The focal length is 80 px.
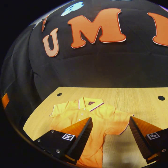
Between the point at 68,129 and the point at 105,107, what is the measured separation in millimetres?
307

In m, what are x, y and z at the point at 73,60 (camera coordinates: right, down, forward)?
(-0.092, -0.199, 0.542)

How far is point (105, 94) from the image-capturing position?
49.3 cm

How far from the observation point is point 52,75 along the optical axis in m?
0.760

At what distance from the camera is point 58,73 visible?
695 millimetres

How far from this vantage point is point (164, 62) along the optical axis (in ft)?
0.772

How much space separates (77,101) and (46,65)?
549mm

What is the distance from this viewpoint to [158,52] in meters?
0.231

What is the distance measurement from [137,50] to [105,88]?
0.388 m

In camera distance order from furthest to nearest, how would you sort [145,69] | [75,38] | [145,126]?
[75,38], [145,69], [145,126]

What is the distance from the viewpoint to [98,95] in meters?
0.508

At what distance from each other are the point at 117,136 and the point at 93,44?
0.559m

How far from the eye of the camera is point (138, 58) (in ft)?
1.073

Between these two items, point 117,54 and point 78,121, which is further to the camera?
point 117,54

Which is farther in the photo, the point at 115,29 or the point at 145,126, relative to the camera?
the point at 115,29

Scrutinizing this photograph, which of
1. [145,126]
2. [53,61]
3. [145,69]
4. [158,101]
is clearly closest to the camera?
[145,126]

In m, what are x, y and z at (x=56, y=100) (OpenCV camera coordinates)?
(-0.241, 0.147, 0.594)

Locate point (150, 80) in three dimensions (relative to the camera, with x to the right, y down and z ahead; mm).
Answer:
(446, -34, 361)

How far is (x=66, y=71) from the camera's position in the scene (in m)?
0.644

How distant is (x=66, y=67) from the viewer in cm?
61.4

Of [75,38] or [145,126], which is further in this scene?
[75,38]

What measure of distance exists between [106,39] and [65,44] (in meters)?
0.312

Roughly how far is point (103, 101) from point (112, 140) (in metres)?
0.277
